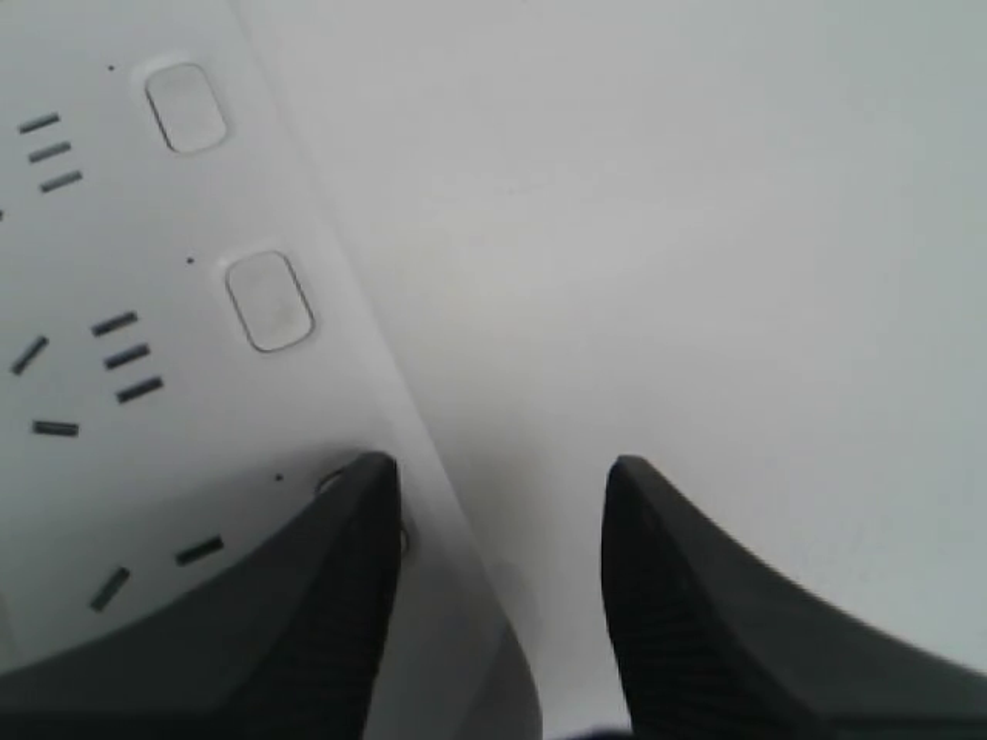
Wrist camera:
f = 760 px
In the end effector's own frame, reaching the switch at (179, 93) takes a move of 5.9 cm to the left, 6.7 cm up and 4.8 cm forward.
